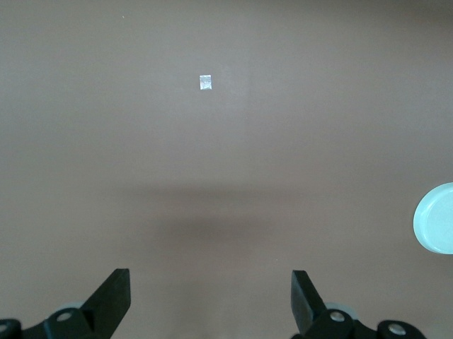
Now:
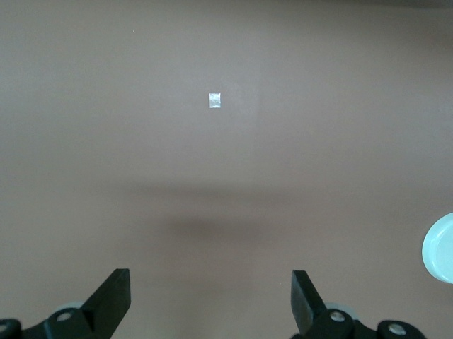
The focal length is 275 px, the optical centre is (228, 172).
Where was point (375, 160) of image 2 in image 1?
[365, 136]
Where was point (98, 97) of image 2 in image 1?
[91, 83]
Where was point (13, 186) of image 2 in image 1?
[12, 173]
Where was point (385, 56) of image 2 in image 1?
[371, 32]
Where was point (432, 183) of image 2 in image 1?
[421, 157]
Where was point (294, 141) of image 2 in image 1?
[285, 120]
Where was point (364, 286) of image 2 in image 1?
[358, 260]
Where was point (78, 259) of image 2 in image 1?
[79, 243]
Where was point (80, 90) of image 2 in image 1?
[73, 77]
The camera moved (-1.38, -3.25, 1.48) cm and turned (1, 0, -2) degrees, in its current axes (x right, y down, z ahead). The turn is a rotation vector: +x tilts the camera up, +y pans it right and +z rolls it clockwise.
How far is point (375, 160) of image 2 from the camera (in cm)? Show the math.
In image 1: (365, 136)
Lens distortion: small
Without the rotation = (365, 136) rotated by (-1, 0, 2) degrees = (366, 146)
Shift in y = 146 − 160 = -14 px
Pixels from centre = 146 − 172 = -26 px
Depth = (focal length × move down − pixels from centre × move ahead) / shift = (275 × (-3.25) − (-26) × 1.48) / (-14) = (-893.75 − (-38.48)) / (-14) = -855.27 / (-14) = 61.1 cm
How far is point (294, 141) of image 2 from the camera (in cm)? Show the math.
In image 1: (285, 120)
Lens distortion: small
Without the rotation = (285, 120) rotated by (-1, 0, 2) degrees = (287, 127)
Shift in y = 127 − 141 = -14 px
Pixels from centre = 127 − 172 = -45 px
Depth = (focal length × move down − pixels from centre × move ahead) / shift = (275 × (-3.25) − (-45) × 1.48) / (-14) = (-893.75 − (-66.6)) / (-14) = -827.15 / (-14) = 59.1 cm
